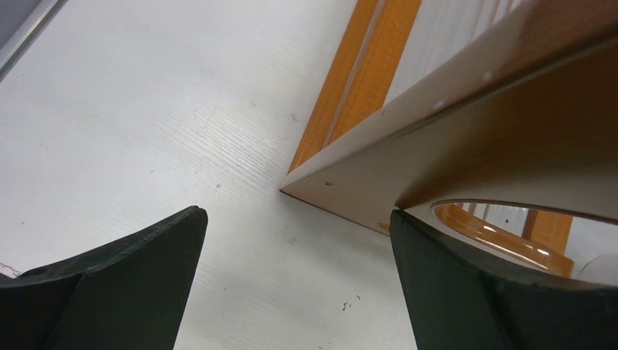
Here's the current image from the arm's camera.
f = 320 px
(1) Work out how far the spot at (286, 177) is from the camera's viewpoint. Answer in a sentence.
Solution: Its depth is about 11.1 in.
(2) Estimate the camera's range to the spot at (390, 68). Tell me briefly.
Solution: About 12.7 in.
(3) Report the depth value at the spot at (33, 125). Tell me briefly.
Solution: Estimated at 10.6 in.
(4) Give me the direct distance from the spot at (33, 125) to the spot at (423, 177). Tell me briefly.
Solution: Close to 12.7 in.
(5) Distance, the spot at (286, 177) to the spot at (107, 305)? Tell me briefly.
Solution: Approximately 8.3 in.
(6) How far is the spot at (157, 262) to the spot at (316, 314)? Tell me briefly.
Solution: 9.1 in
